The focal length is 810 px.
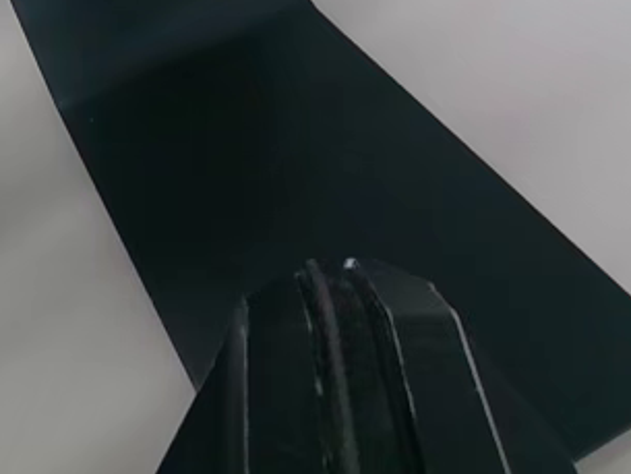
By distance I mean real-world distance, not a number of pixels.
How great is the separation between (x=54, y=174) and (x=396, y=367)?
0.080 m

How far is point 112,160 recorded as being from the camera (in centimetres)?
13.0

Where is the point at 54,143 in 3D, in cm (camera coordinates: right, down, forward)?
(-4.4, -1.6, 13.5)

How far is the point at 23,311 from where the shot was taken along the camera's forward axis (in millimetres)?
113

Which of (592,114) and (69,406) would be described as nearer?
(69,406)

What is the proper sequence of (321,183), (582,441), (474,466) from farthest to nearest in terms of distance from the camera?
(321,183) > (582,441) > (474,466)

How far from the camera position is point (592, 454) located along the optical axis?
0.097 metres

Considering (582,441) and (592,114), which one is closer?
(582,441)

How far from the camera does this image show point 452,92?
0.140m

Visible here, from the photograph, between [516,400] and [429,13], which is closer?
[516,400]

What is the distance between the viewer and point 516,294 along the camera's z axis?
0.360ft

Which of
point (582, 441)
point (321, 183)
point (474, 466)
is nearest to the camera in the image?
point (474, 466)

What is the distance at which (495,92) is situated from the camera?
0.458 feet

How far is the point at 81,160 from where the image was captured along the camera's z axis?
0.431ft

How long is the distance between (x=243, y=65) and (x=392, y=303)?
72 millimetres

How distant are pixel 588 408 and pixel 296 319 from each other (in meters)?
0.042

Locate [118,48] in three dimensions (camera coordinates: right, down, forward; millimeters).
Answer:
(-35, -33, 141)

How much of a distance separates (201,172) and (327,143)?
20mm

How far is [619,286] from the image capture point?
0.368 feet

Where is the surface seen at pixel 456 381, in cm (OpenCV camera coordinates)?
(1.2, 1.2, 7.1)

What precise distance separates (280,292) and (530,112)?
69 millimetres

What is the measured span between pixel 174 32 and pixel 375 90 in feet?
0.122

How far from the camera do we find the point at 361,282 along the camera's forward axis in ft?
0.293
